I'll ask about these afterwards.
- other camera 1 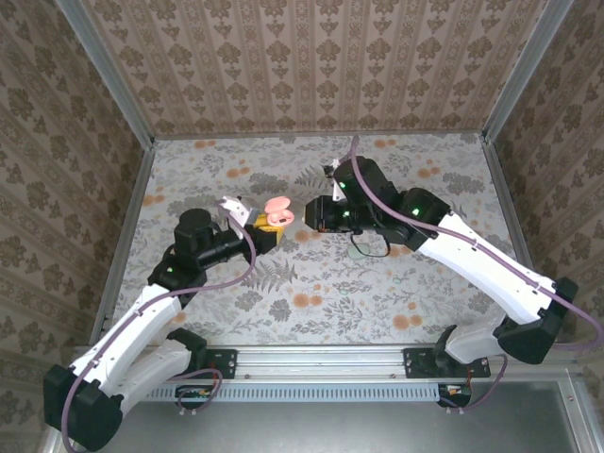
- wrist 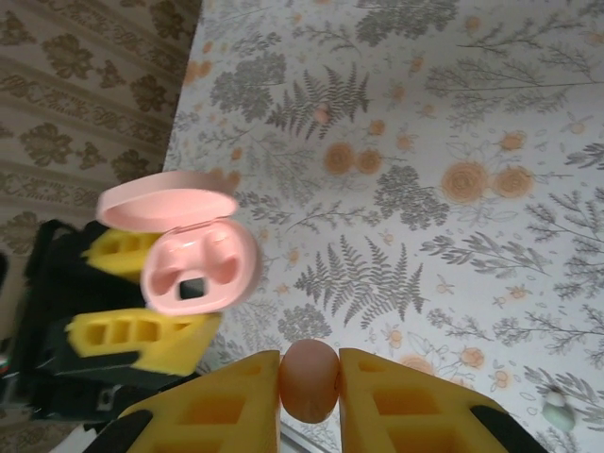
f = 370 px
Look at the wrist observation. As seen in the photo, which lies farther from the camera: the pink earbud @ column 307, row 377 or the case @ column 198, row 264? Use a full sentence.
Out of the pink earbud @ column 307, row 377 and the case @ column 198, row 264, the one further from the camera is the case.
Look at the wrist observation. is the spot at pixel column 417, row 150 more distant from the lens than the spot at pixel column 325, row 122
no
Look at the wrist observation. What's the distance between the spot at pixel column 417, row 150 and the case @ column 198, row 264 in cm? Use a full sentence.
The case @ column 198, row 264 lies at a distance from the spot at pixel column 417, row 150 of about 29.4 centimeters.
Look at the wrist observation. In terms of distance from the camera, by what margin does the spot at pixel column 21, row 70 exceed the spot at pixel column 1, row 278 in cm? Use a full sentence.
The distance from the camera to the spot at pixel column 21, row 70 exceeds that to the spot at pixel column 1, row 278 by 36.7 centimeters.
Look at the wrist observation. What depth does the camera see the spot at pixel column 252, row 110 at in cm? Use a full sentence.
The range from the camera to the spot at pixel column 252, row 110 is 53.6 centimeters.
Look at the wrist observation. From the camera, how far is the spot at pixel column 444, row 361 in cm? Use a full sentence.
The range from the camera to the spot at pixel column 444, row 361 is 34.3 centimeters.
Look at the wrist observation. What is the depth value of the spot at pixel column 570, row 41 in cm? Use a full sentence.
The estimated depth of the spot at pixel column 570, row 41 from the camera is 31.8 centimeters.
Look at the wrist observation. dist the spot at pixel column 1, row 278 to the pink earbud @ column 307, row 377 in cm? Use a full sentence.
The distance from the spot at pixel column 1, row 278 to the pink earbud @ column 307, row 377 is 15.8 centimeters.
